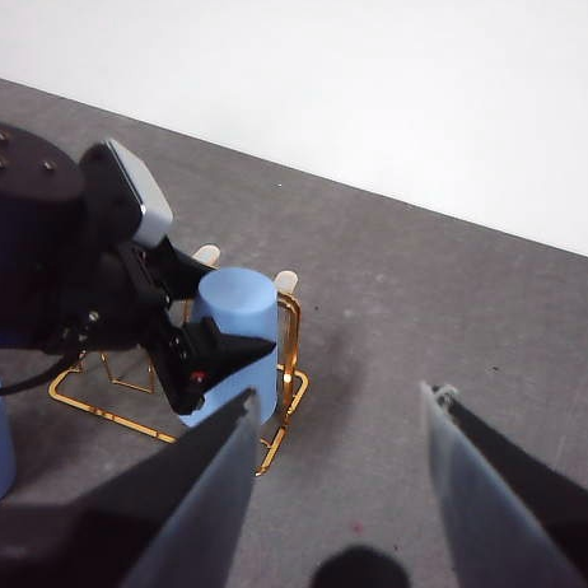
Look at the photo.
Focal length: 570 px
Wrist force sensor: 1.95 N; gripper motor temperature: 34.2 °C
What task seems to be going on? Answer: A robot arm seems to be placing a blue cup on a gold wire rack or taking it off.
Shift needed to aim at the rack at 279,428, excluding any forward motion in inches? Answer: left 2.8 inches, then down 10.1 inches
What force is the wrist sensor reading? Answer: 1.95 N
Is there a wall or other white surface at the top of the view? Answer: Yes, there is.
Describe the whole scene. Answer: A black robot arm reaches in from the left, with its gripper around a blue cup that is upside down on a gold wire rack. The rack sits on a dark grey surface with a plain white area behind it. The jaws of another gripper show at the bottom of the view, and part of another blue object is at the left edge.
